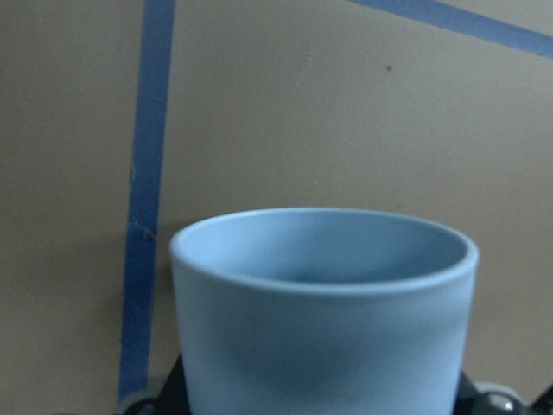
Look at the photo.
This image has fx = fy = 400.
**how much distance between gripper fingers and the cup seen at (315, 310)**
7.7 cm

